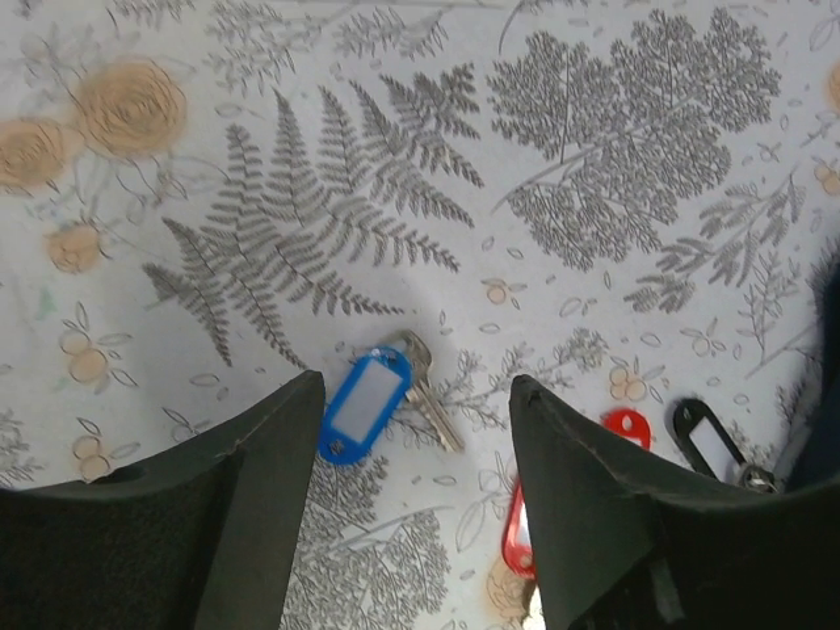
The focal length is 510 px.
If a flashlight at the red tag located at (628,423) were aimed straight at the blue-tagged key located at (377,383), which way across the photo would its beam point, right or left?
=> Left
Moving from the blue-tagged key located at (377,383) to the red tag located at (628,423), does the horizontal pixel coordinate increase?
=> Yes
